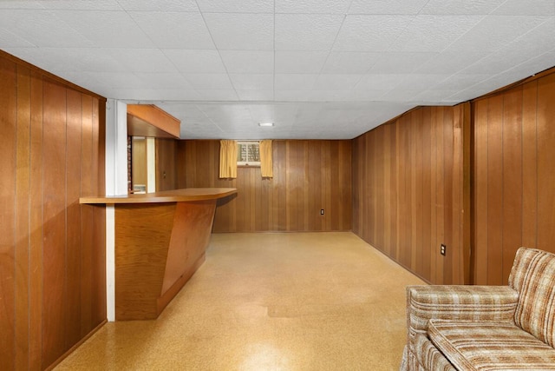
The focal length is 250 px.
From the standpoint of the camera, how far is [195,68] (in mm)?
1762

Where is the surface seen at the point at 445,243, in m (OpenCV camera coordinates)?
(1.86, 0.64, 2.76)

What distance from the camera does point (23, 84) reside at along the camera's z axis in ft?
5.09

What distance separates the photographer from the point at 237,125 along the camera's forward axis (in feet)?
13.4

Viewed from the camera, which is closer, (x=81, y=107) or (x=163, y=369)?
(x=163, y=369)

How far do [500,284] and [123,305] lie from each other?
132 inches

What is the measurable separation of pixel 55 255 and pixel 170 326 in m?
1.05

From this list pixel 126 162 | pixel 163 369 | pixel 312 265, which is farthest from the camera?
pixel 312 265

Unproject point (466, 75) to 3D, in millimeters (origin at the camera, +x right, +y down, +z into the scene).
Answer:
(1411, -820, 1857)

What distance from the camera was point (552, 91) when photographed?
176 centimetres

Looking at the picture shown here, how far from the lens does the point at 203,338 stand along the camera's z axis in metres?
2.00

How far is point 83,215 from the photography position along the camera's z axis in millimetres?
2023

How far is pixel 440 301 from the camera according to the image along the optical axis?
143 centimetres

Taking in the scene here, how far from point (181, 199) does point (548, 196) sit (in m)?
2.76

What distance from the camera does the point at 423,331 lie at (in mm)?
1433

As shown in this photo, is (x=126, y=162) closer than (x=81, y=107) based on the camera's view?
No

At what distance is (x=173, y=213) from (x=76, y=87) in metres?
1.24

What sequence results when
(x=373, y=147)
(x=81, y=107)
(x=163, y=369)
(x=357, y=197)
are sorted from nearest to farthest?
(x=163, y=369)
(x=81, y=107)
(x=373, y=147)
(x=357, y=197)

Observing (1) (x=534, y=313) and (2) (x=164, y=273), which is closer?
(1) (x=534, y=313)

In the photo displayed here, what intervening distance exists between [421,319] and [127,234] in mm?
2340

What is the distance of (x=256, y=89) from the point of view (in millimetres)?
2170

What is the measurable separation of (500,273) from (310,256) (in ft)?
7.87

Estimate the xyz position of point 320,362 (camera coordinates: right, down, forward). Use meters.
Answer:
(0.30, 1.22, 1.72)
